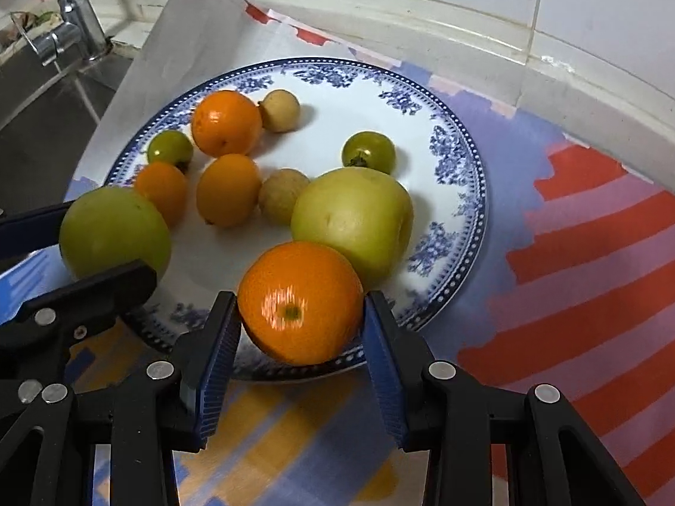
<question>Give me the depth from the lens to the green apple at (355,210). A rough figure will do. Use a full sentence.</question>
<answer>The green apple at (355,210) appears at a camera distance of 5 in.</answer>
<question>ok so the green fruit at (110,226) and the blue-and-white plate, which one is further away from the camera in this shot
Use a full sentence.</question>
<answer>Of the pair the green fruit at (110,226) and the blue-and-white plate, the one farther out is the blue-and-white plate.</answer>
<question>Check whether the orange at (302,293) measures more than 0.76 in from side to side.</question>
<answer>Yes</answer>
